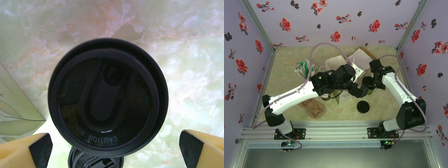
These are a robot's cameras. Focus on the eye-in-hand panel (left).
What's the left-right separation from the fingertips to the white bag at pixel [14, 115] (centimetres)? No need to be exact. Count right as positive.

-13

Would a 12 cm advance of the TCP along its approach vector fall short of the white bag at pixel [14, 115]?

no

